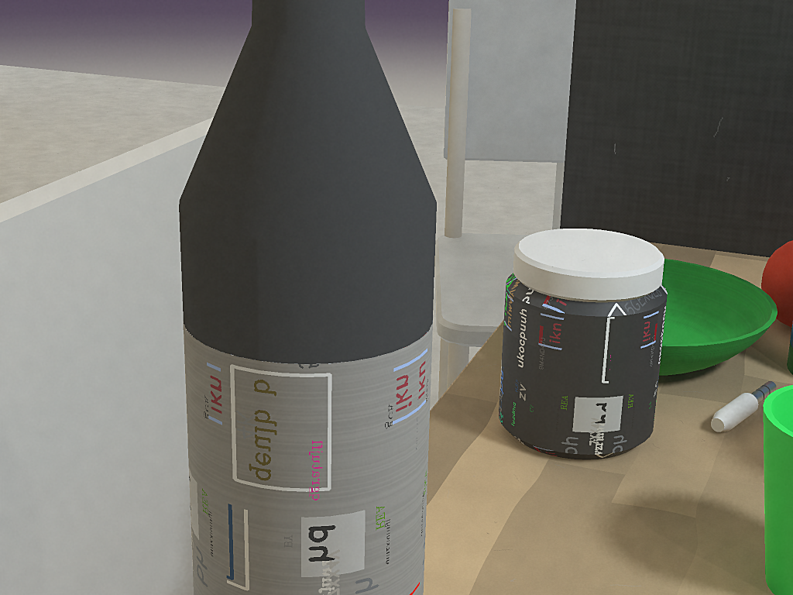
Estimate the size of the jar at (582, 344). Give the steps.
Actual size ≈ 11.8 cm
Opposite edges: (576, 459), (590, 228)
Size in the image = √((590 − 576)² + (459 − 228)²) = 231 px
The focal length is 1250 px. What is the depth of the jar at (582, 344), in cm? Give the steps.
Depth = focal length × actual size ÷ size in the image = 1250 × 11.8 ÷ 231 = 63.9 cm
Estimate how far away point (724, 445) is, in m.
0.638
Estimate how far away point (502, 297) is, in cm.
175.7
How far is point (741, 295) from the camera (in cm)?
76.6
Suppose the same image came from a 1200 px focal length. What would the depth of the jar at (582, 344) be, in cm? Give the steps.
Depth = focal length × actual size ÷ size in the image = 1200 × 11.8 ÷ 231 = 61.3 cm
